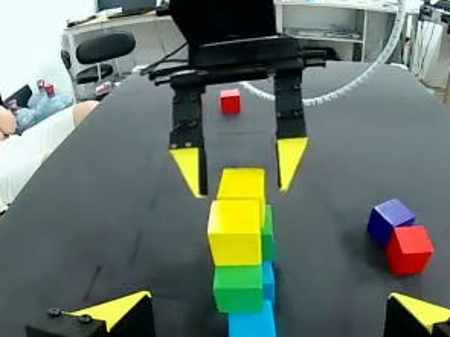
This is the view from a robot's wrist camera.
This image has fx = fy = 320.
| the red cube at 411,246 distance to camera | 10 in. |
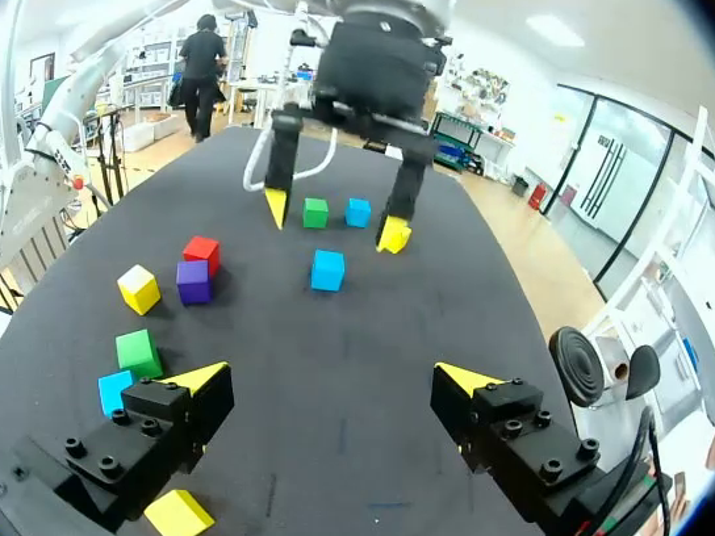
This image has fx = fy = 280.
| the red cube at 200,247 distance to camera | 10 in. |
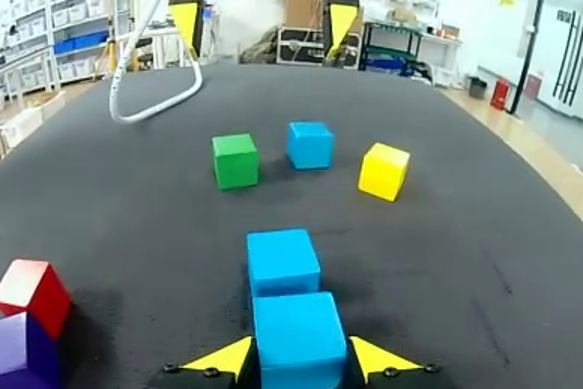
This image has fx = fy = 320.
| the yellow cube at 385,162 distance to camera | 9 in. |
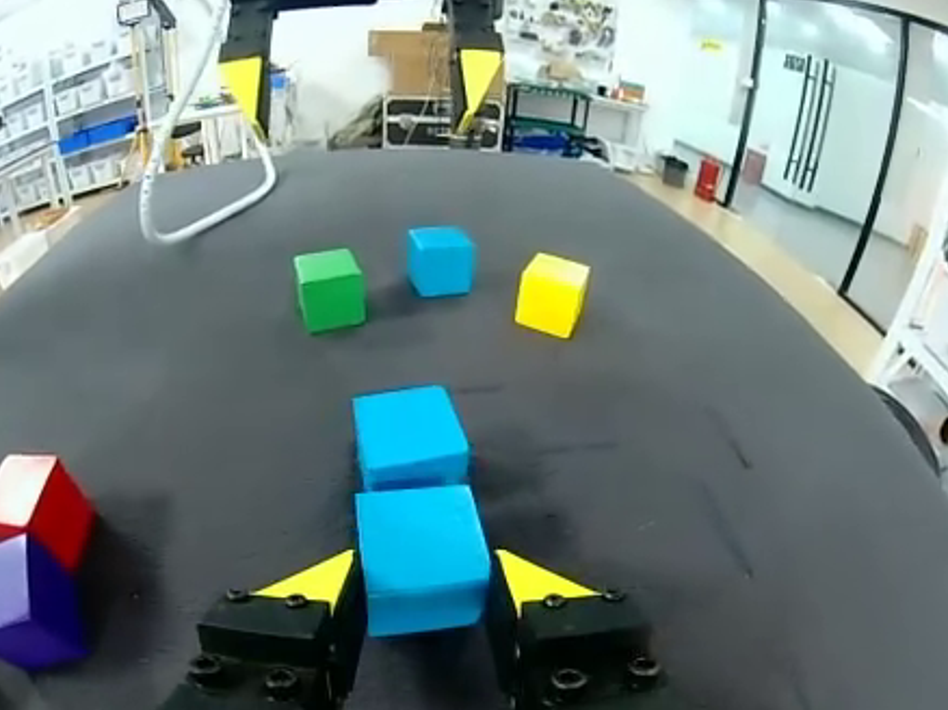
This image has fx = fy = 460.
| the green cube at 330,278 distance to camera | 8 in. |
